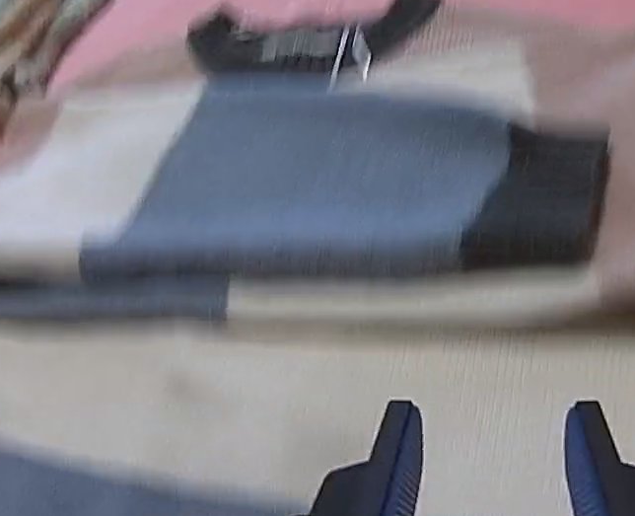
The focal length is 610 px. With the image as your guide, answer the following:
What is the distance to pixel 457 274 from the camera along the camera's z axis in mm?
218

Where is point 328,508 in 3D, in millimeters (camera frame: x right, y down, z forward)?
(0, 39, 88)

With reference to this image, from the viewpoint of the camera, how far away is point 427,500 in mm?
188

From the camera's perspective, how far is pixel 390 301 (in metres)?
0.226

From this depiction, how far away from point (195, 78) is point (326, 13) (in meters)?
0.095

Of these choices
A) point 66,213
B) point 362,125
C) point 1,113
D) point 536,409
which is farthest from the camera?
point 1,113

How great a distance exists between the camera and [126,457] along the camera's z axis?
23.9cm

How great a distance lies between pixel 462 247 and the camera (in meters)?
0.216

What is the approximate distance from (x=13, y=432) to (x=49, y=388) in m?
0.032

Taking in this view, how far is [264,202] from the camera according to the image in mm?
265

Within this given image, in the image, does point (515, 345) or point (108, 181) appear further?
point (108, 181)

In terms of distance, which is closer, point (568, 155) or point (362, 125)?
point (568, 155)

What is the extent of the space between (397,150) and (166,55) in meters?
0.214

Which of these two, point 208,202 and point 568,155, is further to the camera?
point 208,202

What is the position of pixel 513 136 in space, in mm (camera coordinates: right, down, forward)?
(82, -52, 243)

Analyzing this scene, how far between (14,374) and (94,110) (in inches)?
7.32

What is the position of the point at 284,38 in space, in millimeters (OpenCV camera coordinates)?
(-26, -136, 363)

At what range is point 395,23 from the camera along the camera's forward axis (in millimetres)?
331

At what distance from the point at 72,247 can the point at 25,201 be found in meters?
0.085

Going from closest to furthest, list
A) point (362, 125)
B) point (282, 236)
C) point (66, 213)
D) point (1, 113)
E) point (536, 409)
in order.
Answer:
point (536, 409), point (282, 236), point (362, 125), point (66, 213), point (1, 113)

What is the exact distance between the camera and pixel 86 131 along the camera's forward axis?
37.9 centimetres

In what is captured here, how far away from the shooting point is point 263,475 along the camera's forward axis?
8.30 inches

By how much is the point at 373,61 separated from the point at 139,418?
219mm
